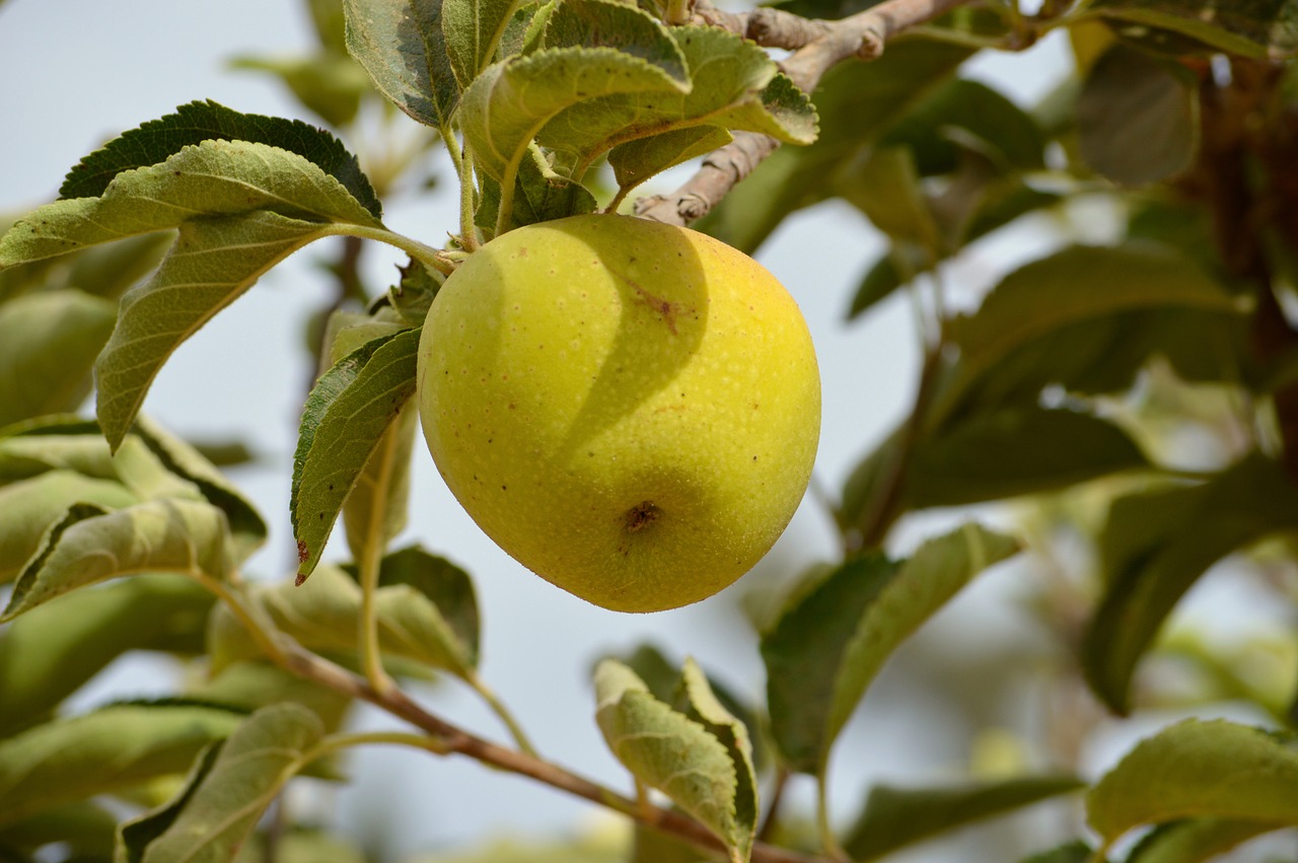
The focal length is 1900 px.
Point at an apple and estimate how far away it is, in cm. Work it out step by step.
Location: (621, 407)
Edge pixels: (449, 278), (784, 527)
Apparent size = sqrt((784 - 449)^2 + (527 - 278)^2) = 417 px
True size ≈ 6.5 cm
Depth = focal length * true size / apparent size = 1900 * 6.5 / 417 = 29.6 cm
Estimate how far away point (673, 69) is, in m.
0.28
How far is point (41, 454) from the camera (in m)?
0.43
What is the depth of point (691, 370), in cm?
29.6
